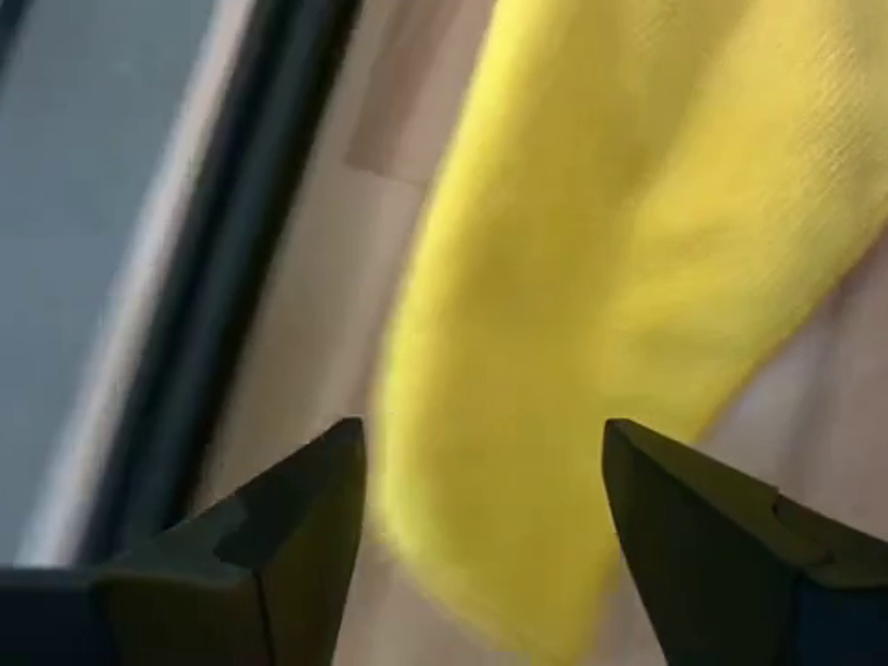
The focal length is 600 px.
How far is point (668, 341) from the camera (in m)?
0.13
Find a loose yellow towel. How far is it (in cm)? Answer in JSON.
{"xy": [648, 241], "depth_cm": 13.4}
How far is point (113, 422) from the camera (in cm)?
14.7
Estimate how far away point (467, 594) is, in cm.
11.7
